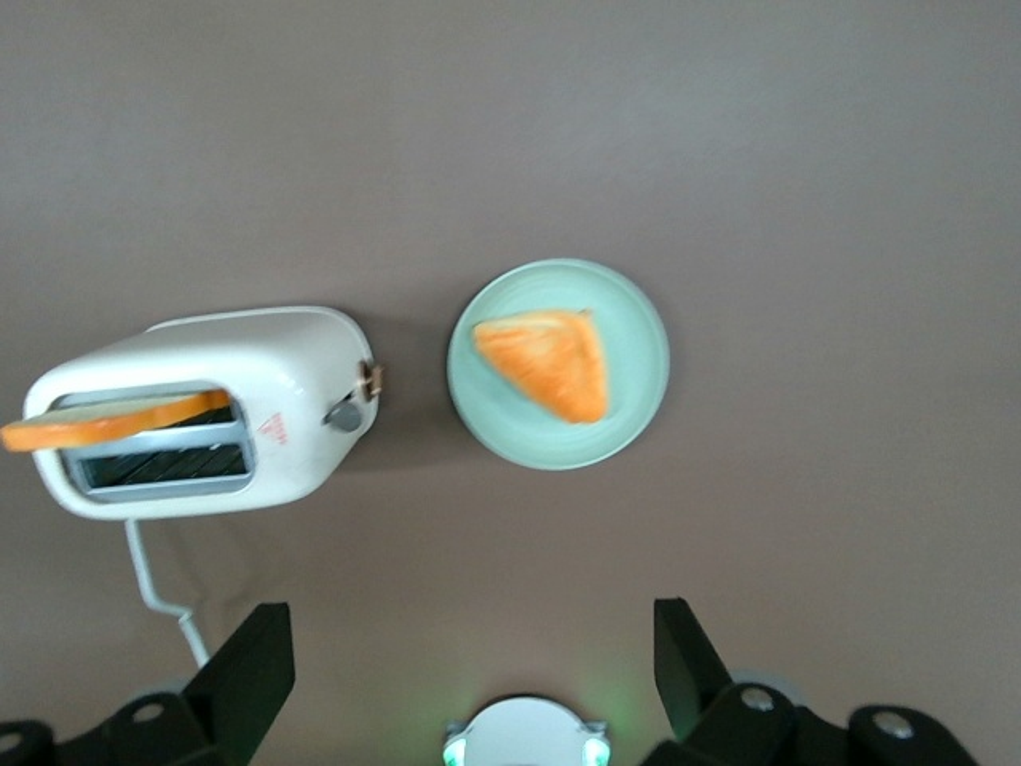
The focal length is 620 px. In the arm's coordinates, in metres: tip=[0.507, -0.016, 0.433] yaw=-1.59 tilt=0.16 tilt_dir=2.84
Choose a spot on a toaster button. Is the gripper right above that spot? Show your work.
Toaster button: pixel (343, 415)
Going straight down, the gripper lands at: (529, 312)
Error right in the picture ≈ -0.134 m
Error up in the picture ≈ -0.053 m
Picture right, in the arm's axes = (cos(yaw), sin(yaw)) = (cos(-1.59), sin(-1.59)) = (-0.019, -1.000)
Picture up, in the arm's axes = (-sin(yaw), cos(yaw)) = (1.000, -0.019)
Move = error right × picture right + error up × picture up = -0.134 × (-0.019, -1.000) + (-0.053) × (1.000, -0.019) = (-0.050, 0.135) m
New position = tip + move = (0.507, -0.016) + (-0.050, 0.135) = (0.457, 0.119) m
Distance to move = √((-0.050)² + 0.135²) = 0.144 m
Lined up (within 0.02 m)? 0.144 ≥ 0.02, so no
